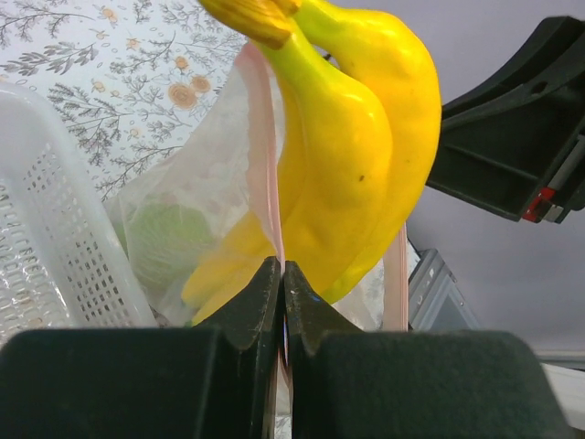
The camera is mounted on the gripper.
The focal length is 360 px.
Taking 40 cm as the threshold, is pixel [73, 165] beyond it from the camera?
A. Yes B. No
B.
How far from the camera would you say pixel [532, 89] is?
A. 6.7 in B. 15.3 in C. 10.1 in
A.
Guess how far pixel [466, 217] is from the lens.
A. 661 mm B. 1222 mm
A.
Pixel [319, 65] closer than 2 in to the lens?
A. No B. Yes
A.
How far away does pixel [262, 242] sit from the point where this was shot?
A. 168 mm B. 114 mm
A.
